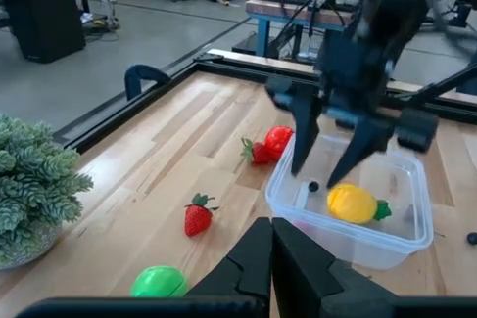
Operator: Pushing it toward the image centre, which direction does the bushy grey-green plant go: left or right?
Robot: right
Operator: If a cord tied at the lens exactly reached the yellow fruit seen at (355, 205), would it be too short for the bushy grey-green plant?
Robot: no
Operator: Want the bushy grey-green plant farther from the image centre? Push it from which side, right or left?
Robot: right
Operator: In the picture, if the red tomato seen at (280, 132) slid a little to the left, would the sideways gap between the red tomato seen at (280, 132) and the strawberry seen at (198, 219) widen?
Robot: no
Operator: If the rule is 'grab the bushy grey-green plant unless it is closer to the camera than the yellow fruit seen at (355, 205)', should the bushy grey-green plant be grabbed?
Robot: no
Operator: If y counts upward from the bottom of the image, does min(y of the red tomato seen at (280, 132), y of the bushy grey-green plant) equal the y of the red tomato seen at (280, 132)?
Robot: no
